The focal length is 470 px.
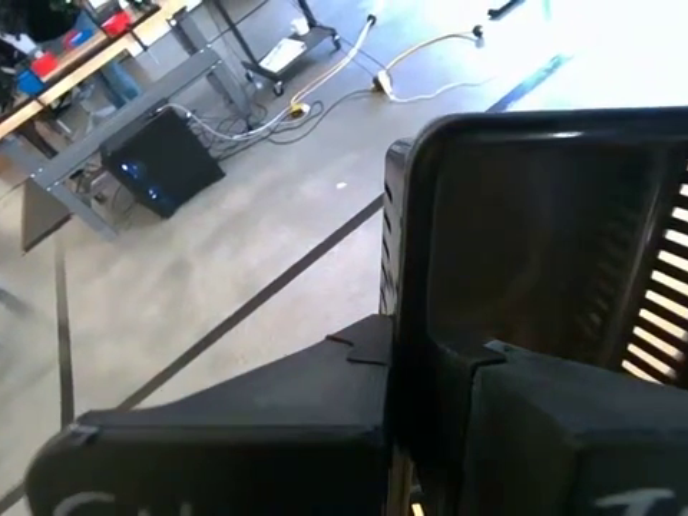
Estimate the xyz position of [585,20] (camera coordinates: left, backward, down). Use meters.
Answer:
(-1.159, -2.207, -1.139)

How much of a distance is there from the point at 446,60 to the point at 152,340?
203.9cm

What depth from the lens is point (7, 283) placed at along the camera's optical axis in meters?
2.98

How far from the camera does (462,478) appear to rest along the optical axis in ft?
0.20

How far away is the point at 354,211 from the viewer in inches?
78.71

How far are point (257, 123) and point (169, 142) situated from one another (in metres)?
0.65

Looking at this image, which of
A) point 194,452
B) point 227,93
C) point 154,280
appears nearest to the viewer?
point 194,452

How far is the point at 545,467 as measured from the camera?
4.0 cm

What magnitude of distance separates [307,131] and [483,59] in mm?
1001

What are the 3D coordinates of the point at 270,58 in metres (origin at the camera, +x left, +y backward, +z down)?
(0.507, -3.188, -1.371)

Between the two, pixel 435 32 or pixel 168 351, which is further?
pixel 435 32

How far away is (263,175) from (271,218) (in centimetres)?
39.1

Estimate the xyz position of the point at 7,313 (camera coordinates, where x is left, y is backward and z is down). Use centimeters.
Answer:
(197.4, -270.8, 32.4)

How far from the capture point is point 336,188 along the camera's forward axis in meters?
2.17

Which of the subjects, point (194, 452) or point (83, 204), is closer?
point (194, 452)

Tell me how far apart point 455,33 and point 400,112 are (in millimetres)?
707

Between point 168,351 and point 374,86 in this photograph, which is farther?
point 374,86

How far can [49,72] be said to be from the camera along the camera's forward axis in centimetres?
245.4

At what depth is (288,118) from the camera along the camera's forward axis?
281.7cm

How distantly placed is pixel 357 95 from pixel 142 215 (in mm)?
1457

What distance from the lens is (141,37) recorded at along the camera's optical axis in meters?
2.38

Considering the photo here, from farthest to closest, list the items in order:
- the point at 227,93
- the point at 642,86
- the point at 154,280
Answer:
1. the point at 227,93
2. the point at 154,280
3. the point at 642,86

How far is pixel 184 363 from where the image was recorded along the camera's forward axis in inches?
72.28
